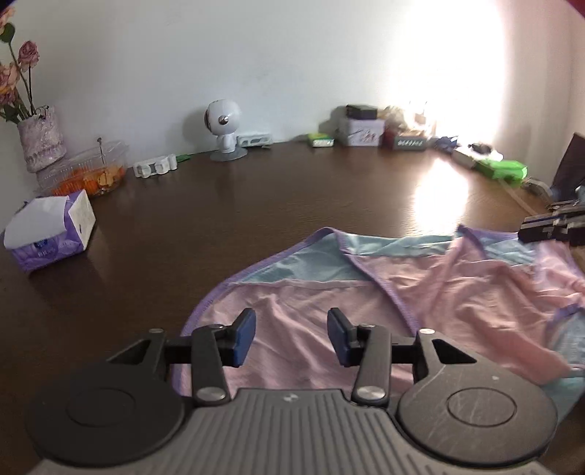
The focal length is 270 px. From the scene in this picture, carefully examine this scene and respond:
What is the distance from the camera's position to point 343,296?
0.722 feet

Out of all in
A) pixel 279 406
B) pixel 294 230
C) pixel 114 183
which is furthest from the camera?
pixel 114 183

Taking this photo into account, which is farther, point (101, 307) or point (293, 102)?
point (293, 102)

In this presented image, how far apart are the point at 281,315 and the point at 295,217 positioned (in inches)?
5.46

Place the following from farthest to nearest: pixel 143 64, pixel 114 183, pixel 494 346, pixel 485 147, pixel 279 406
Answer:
pixel 485 147, pixel 143 64, pixel 114 183, pixel 494 346, pixel 279 406

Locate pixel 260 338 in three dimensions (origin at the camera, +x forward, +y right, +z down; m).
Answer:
(0.185, -0.023, 0.064)

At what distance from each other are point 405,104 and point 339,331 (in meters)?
0.778

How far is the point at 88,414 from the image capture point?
1.59 inches

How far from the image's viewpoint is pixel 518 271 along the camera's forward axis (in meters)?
0.230

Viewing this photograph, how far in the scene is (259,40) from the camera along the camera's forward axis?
1.682 feet

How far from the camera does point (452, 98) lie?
0.681m

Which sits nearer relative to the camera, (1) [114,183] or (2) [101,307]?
(2) [101,307]

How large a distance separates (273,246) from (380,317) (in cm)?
12.3

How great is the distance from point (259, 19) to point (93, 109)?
0.475m

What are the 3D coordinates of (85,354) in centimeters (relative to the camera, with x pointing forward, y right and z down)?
(16.1, -16.7, 8.6)

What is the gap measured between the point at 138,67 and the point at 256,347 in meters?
0.683

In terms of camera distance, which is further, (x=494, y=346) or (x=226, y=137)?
(x=226, y=137)

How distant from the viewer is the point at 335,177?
0.393 metres

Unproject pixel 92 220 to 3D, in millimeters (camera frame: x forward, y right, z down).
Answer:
(300, -275, -38)

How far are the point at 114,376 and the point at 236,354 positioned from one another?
46mm

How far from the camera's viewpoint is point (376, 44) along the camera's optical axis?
55.6 centimetres

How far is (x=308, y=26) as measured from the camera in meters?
0.506

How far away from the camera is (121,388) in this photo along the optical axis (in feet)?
0.174
